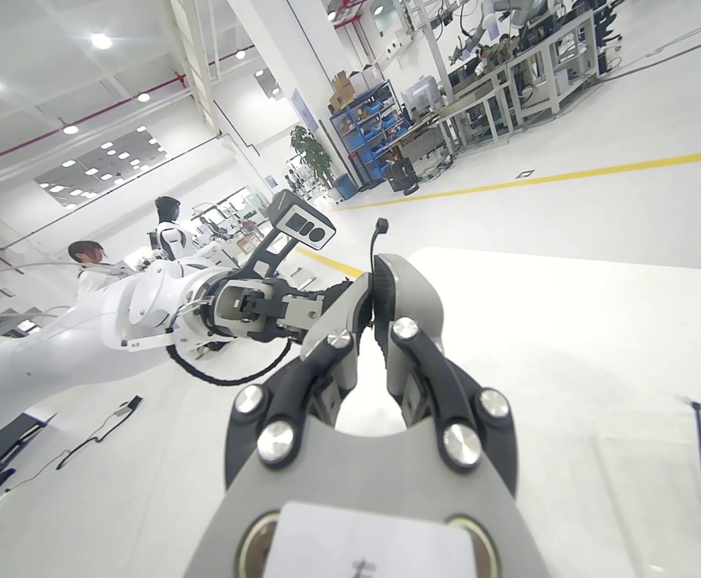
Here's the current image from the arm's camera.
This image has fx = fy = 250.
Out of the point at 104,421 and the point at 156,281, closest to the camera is the point at 156,281.
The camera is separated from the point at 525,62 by 2.97 meters.
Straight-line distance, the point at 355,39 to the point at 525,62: 4.45 meters.
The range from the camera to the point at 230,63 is 5.61 meters.
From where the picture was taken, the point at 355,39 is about 5.61 meters away.
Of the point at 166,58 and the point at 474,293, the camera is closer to the point at 474,293.
